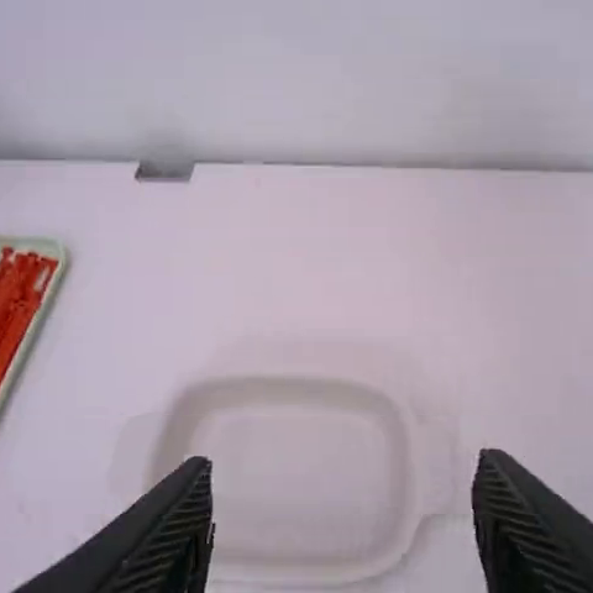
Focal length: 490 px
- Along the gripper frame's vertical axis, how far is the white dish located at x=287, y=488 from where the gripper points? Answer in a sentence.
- Shift 211 millimetres down.
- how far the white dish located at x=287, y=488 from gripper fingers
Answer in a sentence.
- I'd put it at 291 millimetres.
